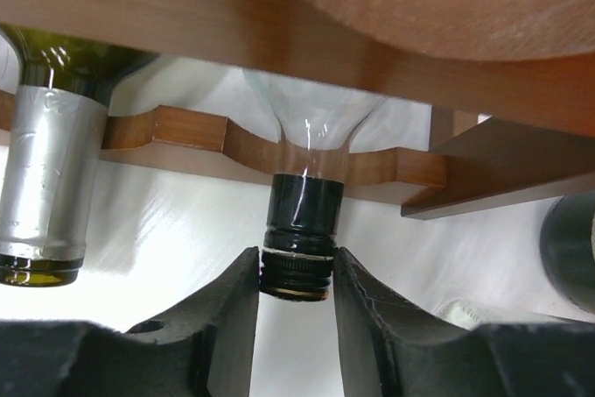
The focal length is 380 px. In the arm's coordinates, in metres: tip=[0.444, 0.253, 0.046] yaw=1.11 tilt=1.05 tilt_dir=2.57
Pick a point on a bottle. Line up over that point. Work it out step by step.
Bottle: at (73, 67)
Going straight down, the gripper lands at: (296, 254)
Offset right in the picture ~ -0.082 m
Offset up in the picture ~ 0.063 m
Picture right, in the arm's axes = (cos(yaw), sin(yaw)) = (cos(1.11), sin(1.11)) = (0.445, 0.896)
Picture up, in the arm's axes = (-sin(yaw), cos(yaw)) = (-0.896, 0.445)
Move = offset right * picture right + offset up * picture up = -0.082 * (0.445, 0.896) + 0.063 * (-0.896, 0.445) = (-0.093, -0.045) m
Goal = tip + move = (0.444, 0.253) + (-0.093, -0.045) = (0.351, 0.208) m
Length of the move = sqrt((-0.093)**2 + (-0.045)**2) = 0.103 m
Lined up to begin with (within 0.02 m)? 0.103 >= 0.02, so no
